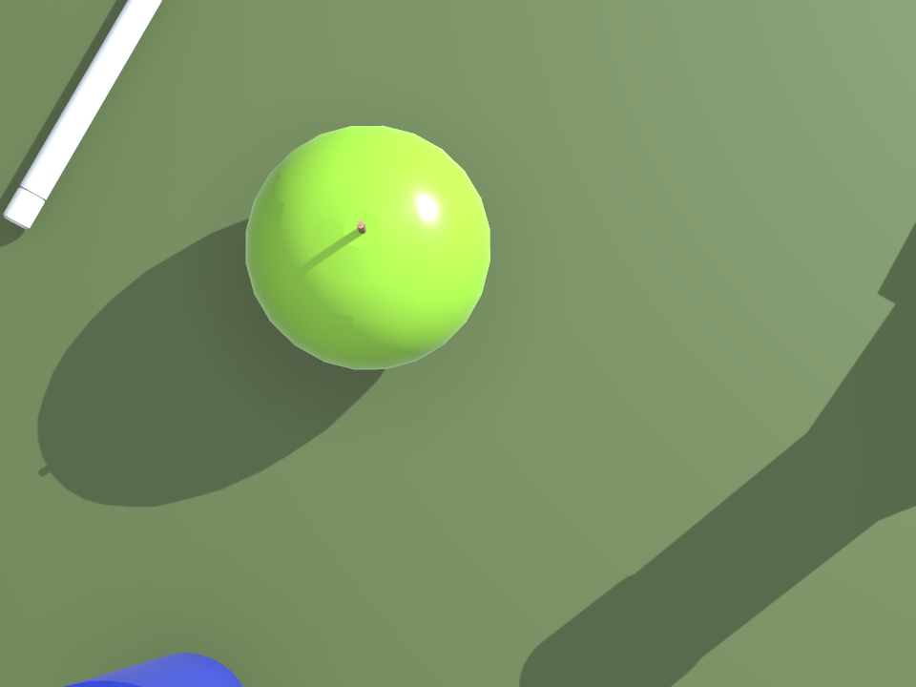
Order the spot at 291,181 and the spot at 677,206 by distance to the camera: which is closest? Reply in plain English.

In the depth comparison of the spot at 291,181 and the spot at 677,206, the closer one is the spot at 291,181.

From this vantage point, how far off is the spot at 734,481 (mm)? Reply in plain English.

The estimated depth of the spot at 734,481 from the camera is 465 millimetres.

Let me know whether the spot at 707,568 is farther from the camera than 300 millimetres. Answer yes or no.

Yes.

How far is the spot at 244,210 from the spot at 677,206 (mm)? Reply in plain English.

Measured in 3D, the distance from the spot at 244,210 to the spot at 677,206 is 156 millimetres.

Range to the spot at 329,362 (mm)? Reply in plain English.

The depth at the spot at 329,362 is 424 millimetres.

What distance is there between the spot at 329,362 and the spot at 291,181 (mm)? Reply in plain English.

The distance separating the spot at 329,362 and the spot at 291,181 is roughly 60 millimetres.

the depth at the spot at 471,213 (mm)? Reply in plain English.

The camera is separated from the spot at 471,213 by 414 millimetres.

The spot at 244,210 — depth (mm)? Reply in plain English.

The spot at 244,210 appears at a camera distance of 470 millimetres.

